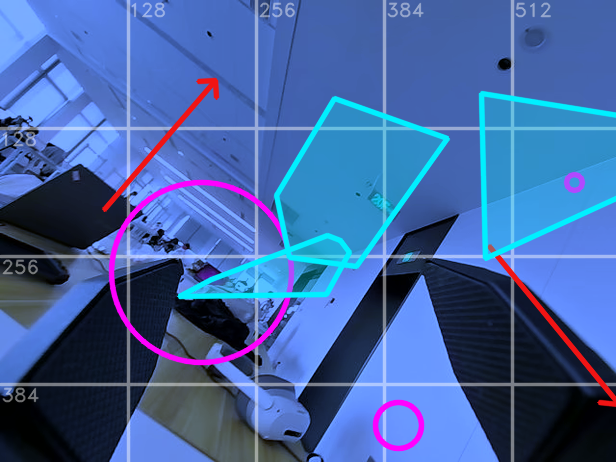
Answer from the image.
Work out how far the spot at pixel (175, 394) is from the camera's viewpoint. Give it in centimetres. 50.4 cm.
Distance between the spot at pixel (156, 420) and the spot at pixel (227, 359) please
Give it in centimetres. 28.1 cm.
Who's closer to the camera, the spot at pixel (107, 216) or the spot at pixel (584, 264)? The spot at pixel (107, 216).
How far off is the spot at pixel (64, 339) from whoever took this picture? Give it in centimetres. 5.4 cm.
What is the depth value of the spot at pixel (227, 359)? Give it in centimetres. 68.2 cm.
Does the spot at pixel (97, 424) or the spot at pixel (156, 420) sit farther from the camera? The spot at pixel (156, 420).
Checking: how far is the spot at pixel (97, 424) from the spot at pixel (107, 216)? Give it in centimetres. 101.5 cm.
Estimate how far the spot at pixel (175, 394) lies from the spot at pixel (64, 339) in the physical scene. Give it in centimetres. 53.7 cm.
